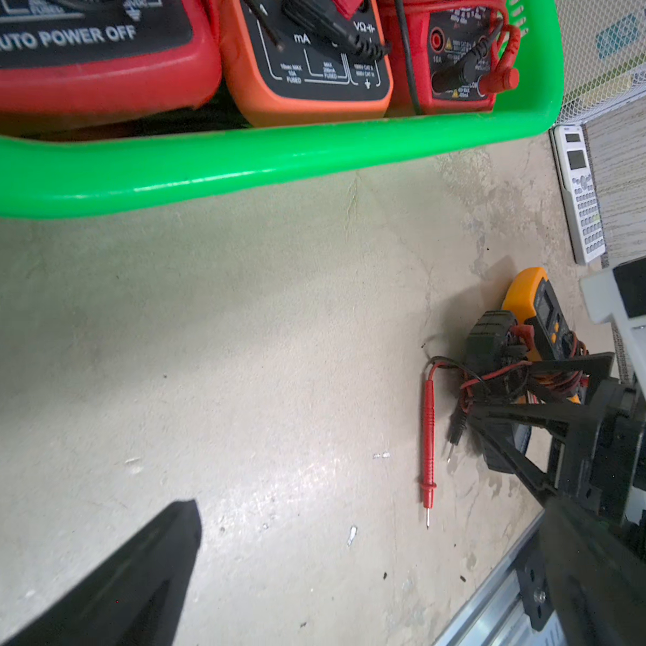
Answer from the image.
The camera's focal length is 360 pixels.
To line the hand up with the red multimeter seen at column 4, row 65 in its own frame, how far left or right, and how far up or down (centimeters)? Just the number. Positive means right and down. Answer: -9.7, -10.0
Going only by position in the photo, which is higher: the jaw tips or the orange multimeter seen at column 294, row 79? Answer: the orange multimeter seen at column 294, row 79
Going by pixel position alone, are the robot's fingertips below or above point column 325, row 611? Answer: above
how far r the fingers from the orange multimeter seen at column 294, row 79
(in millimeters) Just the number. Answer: 146
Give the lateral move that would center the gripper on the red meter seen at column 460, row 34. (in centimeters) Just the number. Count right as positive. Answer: 4.8
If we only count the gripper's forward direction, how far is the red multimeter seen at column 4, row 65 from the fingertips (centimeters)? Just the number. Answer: 5.0
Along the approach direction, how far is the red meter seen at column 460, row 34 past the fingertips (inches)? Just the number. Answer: 7.0
